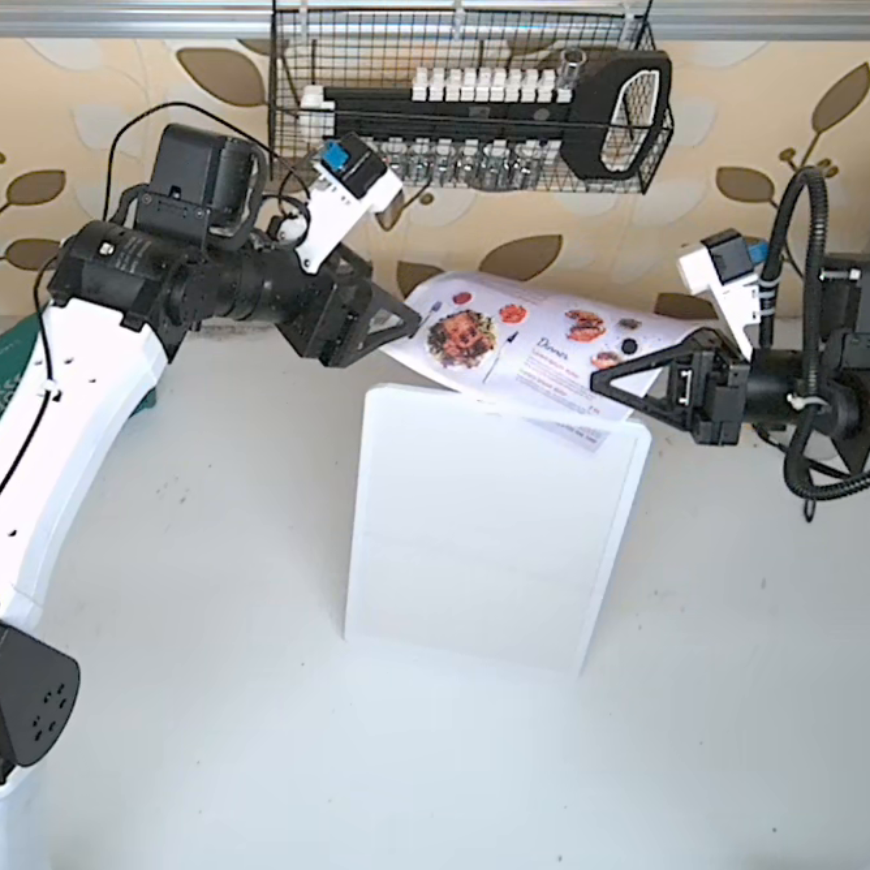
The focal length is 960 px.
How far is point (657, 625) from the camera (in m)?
0.98
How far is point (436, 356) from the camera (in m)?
0.77
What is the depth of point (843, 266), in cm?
66.9
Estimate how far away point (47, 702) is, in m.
0.53
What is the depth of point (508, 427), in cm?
76.7
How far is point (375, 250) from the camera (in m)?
1.17
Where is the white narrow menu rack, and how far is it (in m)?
(460, 499), 0.793 m
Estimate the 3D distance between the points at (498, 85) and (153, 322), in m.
0.45
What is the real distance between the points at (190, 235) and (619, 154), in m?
0.45
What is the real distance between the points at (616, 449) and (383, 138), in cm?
35.2
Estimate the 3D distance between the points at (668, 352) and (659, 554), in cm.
38.8
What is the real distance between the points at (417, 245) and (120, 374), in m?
0.70
